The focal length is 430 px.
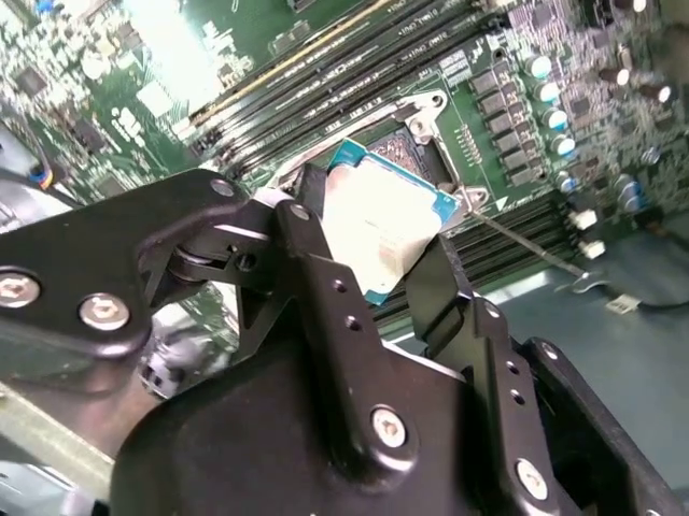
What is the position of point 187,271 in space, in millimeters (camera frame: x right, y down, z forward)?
(-38, 4, 103)

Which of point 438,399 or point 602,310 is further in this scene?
point 602,310

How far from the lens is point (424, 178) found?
0.716 feet

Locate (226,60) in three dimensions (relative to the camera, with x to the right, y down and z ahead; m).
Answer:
(-0.053, -0.088, 0.193)

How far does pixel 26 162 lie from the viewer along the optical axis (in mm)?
230

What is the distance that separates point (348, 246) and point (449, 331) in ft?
0.158

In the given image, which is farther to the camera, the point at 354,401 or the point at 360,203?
the point at 360,203

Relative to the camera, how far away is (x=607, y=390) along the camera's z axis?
18.2 centimetres

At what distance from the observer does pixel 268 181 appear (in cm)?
22.3

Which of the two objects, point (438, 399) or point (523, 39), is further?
point (523, 39)

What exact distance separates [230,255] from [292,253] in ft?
0.059

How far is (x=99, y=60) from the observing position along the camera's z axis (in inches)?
7.60

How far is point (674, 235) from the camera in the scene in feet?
0.714

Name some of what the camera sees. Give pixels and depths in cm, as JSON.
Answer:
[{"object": "cpu", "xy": [380, 220], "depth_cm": 15.0}, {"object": "open black socket", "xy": [426, 139], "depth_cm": 20.8}]

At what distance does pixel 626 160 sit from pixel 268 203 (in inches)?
7.53

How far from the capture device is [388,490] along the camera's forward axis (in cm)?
6.1

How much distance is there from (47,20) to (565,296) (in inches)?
11.30

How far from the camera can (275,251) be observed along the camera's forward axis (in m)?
0.108
